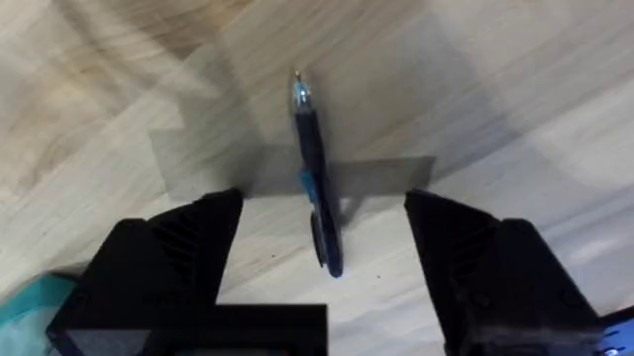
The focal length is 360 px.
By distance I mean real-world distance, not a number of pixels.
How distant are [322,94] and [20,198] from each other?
17.3 centimetres

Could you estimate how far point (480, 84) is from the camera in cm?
17.4

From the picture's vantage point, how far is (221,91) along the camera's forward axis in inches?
6.54

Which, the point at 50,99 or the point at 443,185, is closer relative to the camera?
the point at 50,99

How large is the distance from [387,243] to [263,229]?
0.083 metres

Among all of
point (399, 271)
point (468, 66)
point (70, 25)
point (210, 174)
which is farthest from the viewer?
point (399, 271)

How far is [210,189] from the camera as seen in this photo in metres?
0.201

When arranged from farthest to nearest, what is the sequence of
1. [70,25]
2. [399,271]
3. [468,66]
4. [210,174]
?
[399,271], [210,174], [468,66], [70,25]

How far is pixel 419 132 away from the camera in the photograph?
188 millimetres

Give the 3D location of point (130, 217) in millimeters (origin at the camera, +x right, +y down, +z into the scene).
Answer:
(-110, 26, 210)

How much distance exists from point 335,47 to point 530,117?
110 millimetres

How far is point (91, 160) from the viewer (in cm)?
18.4

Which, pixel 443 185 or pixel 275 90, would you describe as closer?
pixel 275 90

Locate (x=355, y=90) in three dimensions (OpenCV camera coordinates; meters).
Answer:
(0.016, -0.039, 0.171)

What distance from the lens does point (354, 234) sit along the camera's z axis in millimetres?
234

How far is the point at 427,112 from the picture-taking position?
0.181m

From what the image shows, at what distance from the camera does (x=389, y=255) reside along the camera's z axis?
24.9 centimetres

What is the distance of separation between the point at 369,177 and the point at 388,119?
0.038 metres

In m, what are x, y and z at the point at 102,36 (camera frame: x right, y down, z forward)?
(-0.089, -0.056, 0.148)

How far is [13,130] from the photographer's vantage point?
170mm

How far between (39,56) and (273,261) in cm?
16.7

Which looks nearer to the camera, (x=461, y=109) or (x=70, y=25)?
(x=70, y=25)

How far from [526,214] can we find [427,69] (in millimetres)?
130
